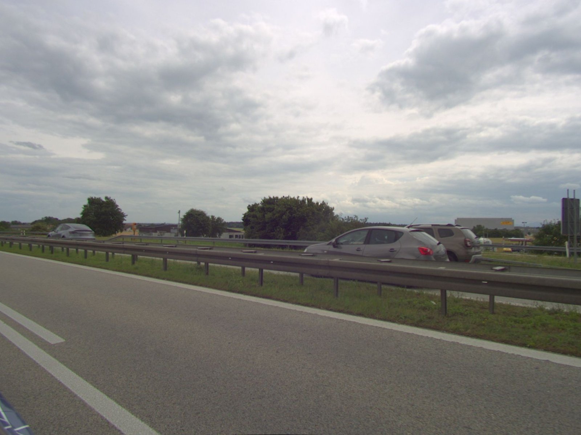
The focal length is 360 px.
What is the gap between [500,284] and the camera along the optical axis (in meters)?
4.98

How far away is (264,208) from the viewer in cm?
3874

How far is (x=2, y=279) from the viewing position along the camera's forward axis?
9.45 meters

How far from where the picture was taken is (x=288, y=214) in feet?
121

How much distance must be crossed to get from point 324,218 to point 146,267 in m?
28.1

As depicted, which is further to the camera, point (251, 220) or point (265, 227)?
point (251, 220)

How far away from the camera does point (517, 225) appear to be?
435 inches

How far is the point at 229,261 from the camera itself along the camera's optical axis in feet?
27.0

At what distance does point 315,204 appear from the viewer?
4021 centimetres

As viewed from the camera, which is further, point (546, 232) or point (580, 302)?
point (546, 232)

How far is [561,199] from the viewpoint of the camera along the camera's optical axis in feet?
66.7

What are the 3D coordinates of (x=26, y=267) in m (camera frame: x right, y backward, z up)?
(-8.97, -12.04, -1.66)

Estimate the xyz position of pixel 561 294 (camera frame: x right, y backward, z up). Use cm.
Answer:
(329, -451, -91)

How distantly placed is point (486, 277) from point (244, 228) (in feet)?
133

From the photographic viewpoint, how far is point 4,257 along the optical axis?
15987 mm

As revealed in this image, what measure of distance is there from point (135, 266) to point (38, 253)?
10.2 meters

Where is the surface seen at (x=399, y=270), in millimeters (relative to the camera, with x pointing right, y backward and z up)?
(1719, -5774, -821)

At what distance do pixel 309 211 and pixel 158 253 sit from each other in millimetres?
26927

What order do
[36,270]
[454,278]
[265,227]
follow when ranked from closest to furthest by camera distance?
[454,278] < [36,270] < [265,227]

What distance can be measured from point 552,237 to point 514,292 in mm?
45306

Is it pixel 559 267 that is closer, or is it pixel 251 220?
pixel 559 267

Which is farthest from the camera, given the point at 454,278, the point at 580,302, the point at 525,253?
the point at 525,253

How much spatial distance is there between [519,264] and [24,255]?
19727mm
